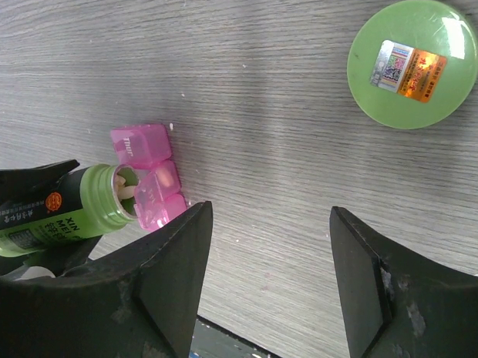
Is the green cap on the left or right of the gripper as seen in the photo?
Right.
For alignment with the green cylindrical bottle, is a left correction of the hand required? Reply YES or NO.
YES.
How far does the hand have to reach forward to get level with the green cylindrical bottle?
Roughly 1.4 inches.
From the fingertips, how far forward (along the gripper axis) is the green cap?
Roughly 1.3 inches.
